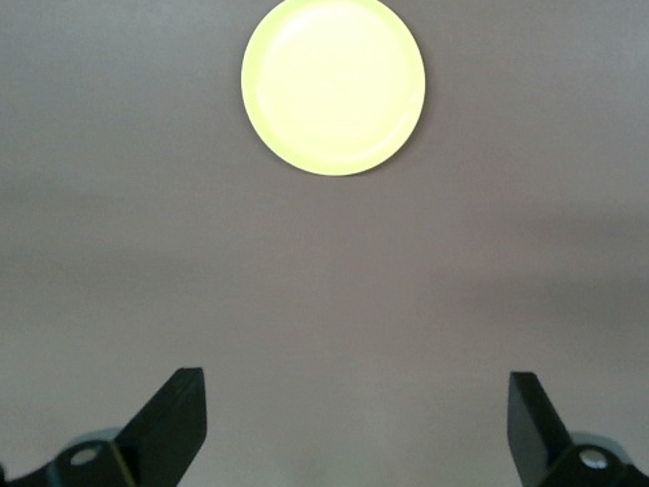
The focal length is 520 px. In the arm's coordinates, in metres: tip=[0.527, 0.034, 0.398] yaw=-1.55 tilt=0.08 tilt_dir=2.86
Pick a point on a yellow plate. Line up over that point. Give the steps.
Yellow plate: pixel (333, 80)
Where the gripper would land: (391, 182)
Error right in the picture ≈ -0.057 m
Error up in the picture ≈ 0.107 m
Picture right, in the arm's axes = (cos(yaw), sin(yaw)) = (cos(-1.55), sin(-1.55)) = (0.021, -1.000)
Picture up, in the arm's axes = (-sin(yaw), cos(yaw)) = (1.000, 0.021)
Move = error right × picture right + error up × picture up = -0.057 × (0.021, -1.000) + 0.107 × (1.000, 0.021) = (0.106, 0.059) m
New position = tip + move = (0.527, 0.034) + (0.106, 0.059) = (0.633, 0.093) m
Length of the move = √(0.106² + 0.059²) = 0.121 m
Lined up to begin with (within 0.02 m)? 0.121 ≥ 0.02, so no
